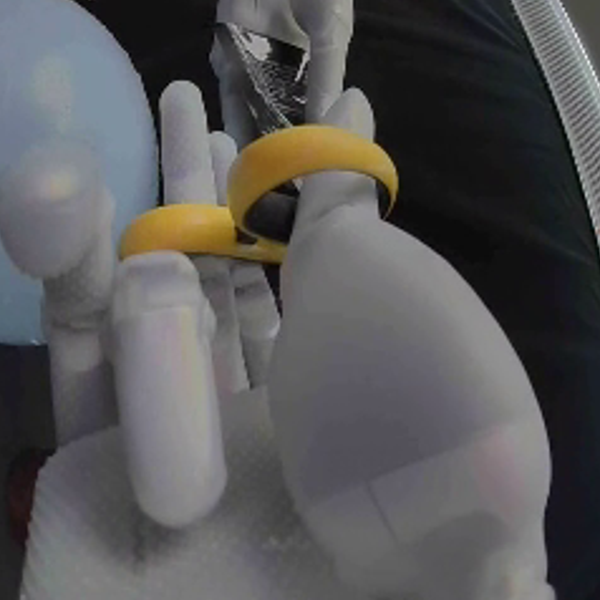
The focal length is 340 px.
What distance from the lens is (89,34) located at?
5.23 inches

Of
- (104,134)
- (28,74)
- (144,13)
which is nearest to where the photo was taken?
(28,74)

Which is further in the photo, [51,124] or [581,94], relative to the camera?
[581,94]

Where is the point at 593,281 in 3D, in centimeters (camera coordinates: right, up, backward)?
(116.5, 0.7, -105.6)

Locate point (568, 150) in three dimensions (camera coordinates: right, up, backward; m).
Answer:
(1.184, 0.478, -1.143)

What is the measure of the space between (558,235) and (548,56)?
72.0 cm

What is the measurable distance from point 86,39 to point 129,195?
7.1 centimetres

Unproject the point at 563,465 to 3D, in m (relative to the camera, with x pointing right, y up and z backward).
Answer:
(0.864, -0.486, -0.909)

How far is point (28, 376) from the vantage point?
29.1 centimetres

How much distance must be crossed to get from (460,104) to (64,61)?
118.4cm

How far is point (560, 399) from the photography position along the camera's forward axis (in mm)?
943

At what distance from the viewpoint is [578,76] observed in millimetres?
1016

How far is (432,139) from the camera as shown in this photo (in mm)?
938

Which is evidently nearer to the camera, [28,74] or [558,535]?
[28,74]

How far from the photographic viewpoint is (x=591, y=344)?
1.01 m

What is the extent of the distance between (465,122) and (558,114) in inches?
26.04

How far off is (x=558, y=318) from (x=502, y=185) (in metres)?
0.43

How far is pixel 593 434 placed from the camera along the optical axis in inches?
37.32

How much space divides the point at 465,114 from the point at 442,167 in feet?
0.77

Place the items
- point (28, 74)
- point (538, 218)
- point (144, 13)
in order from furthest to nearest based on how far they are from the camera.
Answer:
point (538, 218)
point (144, 13)
point (28, 74)

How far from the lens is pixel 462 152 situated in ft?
3.18

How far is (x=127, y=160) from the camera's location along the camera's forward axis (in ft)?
0.52

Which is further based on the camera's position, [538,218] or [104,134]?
[538,218]
